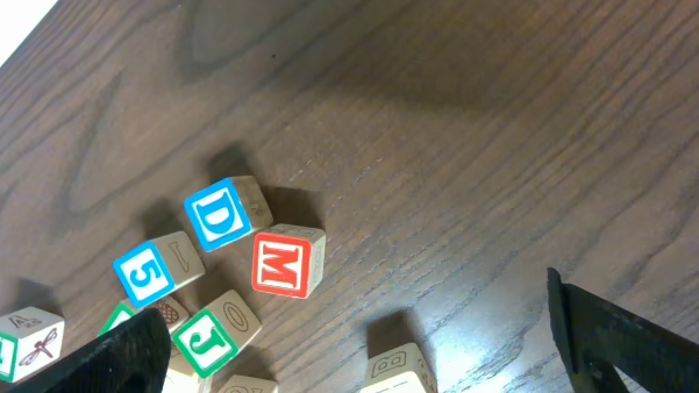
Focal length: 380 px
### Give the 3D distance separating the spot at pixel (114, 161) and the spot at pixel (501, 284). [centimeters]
24.2 centimeters

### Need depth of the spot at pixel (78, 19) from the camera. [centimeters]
23.3 centimeters

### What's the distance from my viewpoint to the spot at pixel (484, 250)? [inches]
7.8 inches

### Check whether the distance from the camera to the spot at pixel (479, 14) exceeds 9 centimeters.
yep

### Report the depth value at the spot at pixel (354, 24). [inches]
7.9 inches

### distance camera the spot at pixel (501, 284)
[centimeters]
19.8 centimeters

